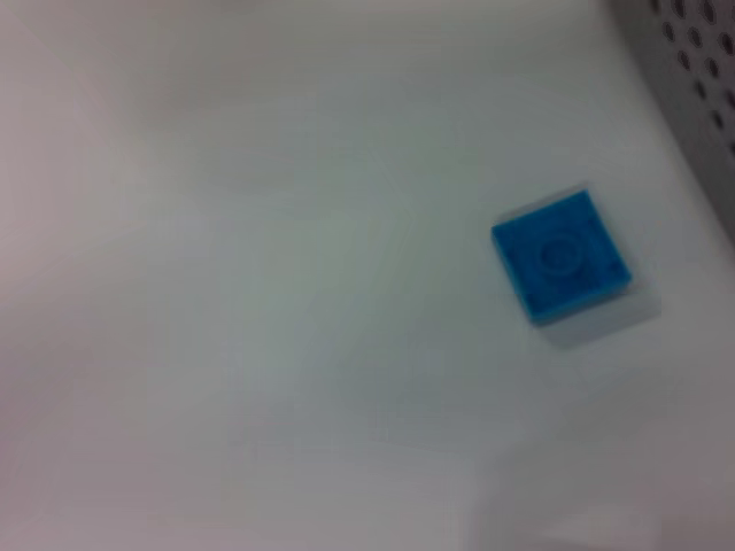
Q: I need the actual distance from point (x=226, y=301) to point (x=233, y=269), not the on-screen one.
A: 0.012 meters.
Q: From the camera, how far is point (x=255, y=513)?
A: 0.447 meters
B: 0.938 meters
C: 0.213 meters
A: C
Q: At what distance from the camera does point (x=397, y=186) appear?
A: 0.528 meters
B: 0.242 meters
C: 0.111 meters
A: B
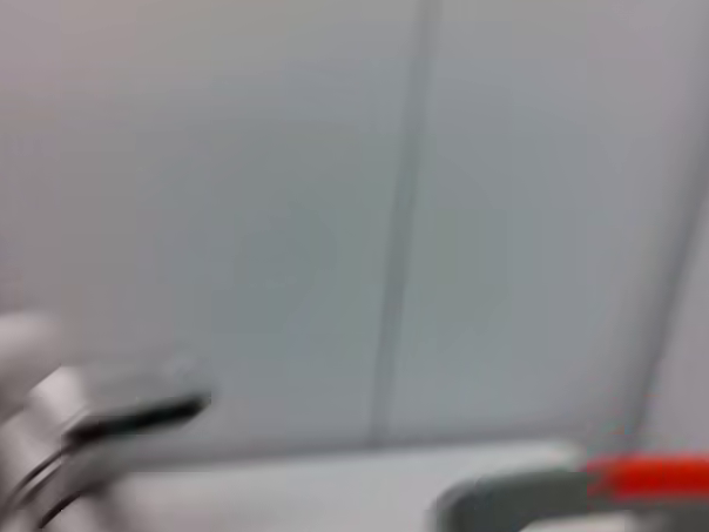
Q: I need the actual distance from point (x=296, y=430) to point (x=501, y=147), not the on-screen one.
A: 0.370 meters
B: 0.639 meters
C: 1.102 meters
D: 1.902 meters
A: A
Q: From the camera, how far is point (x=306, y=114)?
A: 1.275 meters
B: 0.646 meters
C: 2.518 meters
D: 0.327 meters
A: B
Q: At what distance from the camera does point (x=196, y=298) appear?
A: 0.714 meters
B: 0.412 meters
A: A
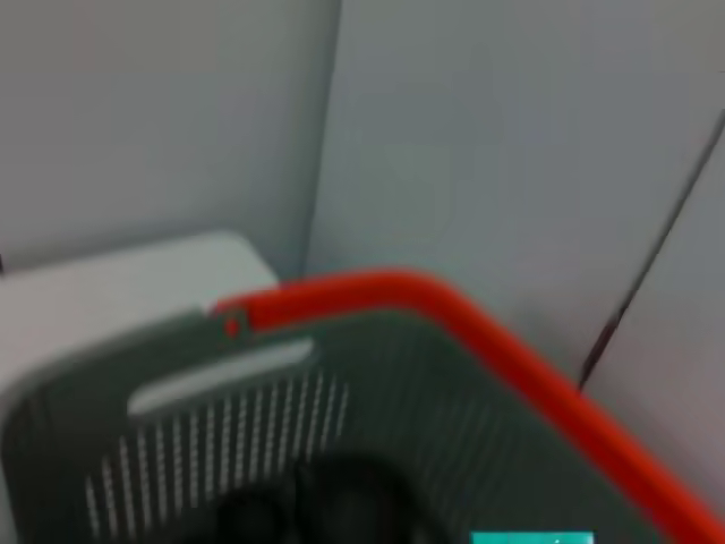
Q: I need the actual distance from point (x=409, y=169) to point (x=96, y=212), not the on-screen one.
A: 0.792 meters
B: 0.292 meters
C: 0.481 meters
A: B
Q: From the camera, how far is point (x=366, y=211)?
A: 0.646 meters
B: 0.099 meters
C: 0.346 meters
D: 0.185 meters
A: A
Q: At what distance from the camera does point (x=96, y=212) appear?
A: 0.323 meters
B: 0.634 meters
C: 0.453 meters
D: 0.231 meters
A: B
